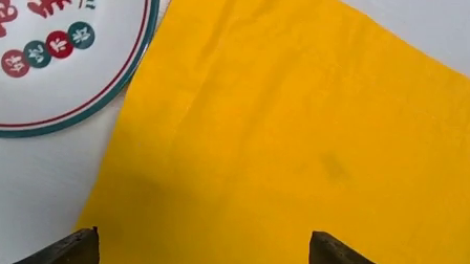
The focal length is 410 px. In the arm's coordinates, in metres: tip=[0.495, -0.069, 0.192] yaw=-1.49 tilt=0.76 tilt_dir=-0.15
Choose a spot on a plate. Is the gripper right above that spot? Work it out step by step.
Plate: pixel (16, 24)
Going straight down, the gripper lands at: (164, 184)
Offset right in the image ≈ -0.097 m
Offset up in the image ≈ 0.112 m
Image right, in the arm's axes = (cos(yaw), sin(yaw)) = (cos(-1.49), sin(-1.49)) = (0.081, -0.997)
Image up, in the arm's axes = (-sin(yaw), cos(yaw)) = (0.997, 0.081)
Move = offset right × image right + offset up × image up = -0.097 × (0.081, -0.997) + 0.112 × (0.997, 0.081) = (0.104, 0.106) m
Target = tip + move = (0.495, -0.069) + (0.104, 0.106) = (0.599, 0.037) m
Distance to move = √(0.104² + 0.106²) = 0.148 m
Lined up (within 0.02 m)? 0.148 ≥ 0.02, so no
